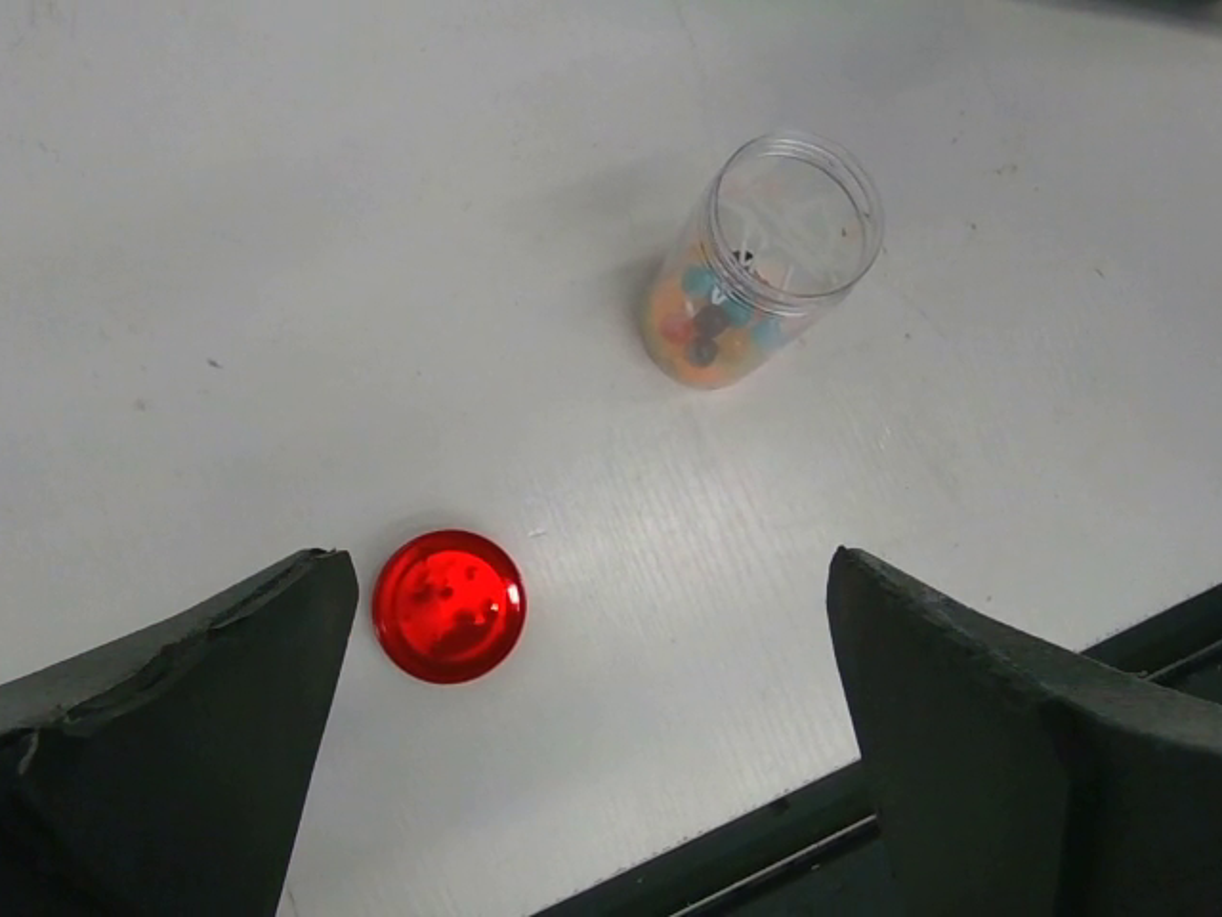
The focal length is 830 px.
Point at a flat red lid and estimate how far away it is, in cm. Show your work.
Location: (449, 608)
Edges: (448, 530), (448, 682)
Span in the image = 682 - 530 = 152 px
Physical span ≈ 6.5 cm
Distance = focal length × physical span / span in the image = 830 × 6.5 / 152 = 35.5 cm
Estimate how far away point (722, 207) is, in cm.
28.3
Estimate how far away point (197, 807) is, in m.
0.093
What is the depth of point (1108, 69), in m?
0.455
